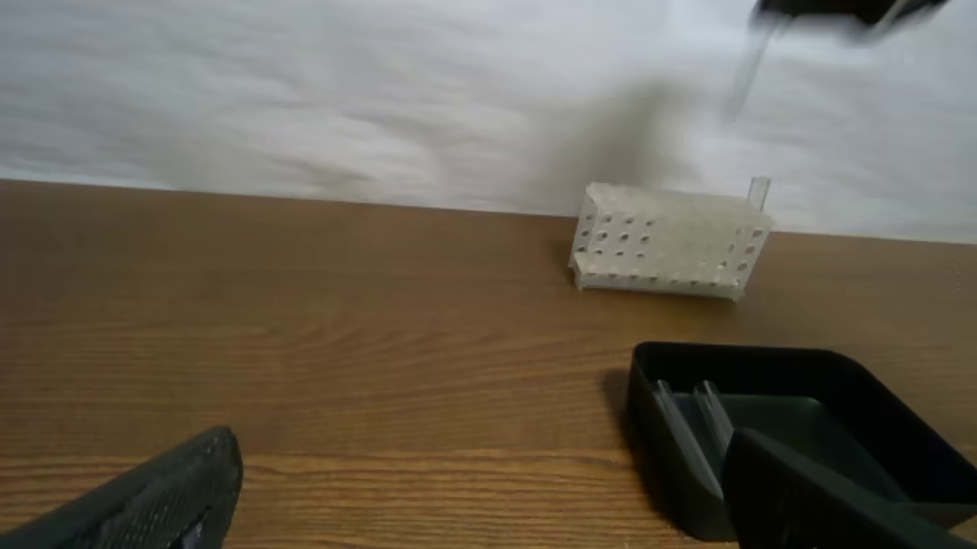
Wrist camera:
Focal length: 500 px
- How far must I push the gripper forward so the fingertips line up with the tray near (794, 374) in centimeters?
- approx. 24.1cm
- How much reach is still needed along the approach axis to get level with the rack near (669, 241) in centimeters?
- approx. 38.3cm
- Should the end effector go left or right so it's aligned with the tray near (794, 374)?
- right
